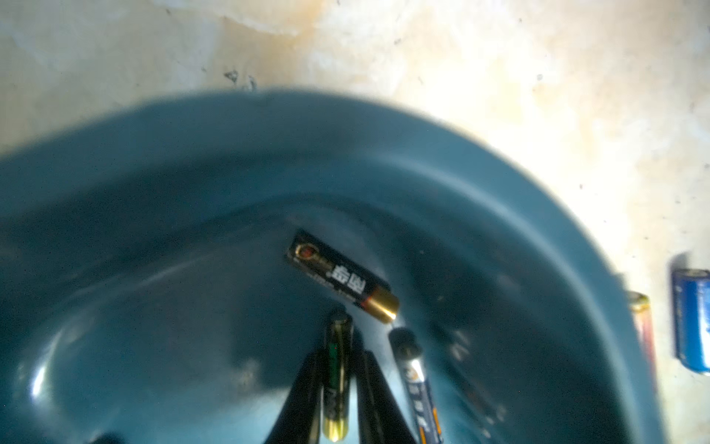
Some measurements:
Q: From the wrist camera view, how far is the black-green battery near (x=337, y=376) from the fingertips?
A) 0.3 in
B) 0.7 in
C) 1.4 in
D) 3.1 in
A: A) 0.3 in
